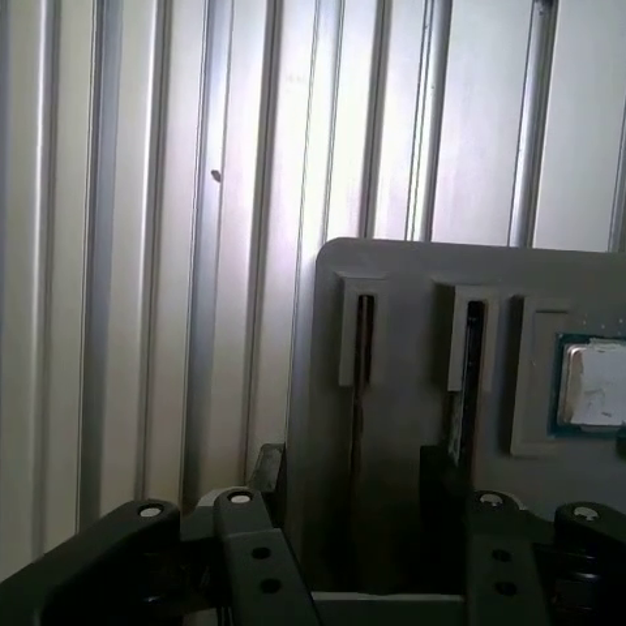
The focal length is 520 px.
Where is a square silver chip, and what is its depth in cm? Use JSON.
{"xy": [604, 394], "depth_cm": 18.0}
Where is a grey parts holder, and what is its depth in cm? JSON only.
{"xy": [398, 359], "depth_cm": 18.8}
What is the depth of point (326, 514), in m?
0.195
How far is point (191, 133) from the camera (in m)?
0.189
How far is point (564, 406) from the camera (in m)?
0.181
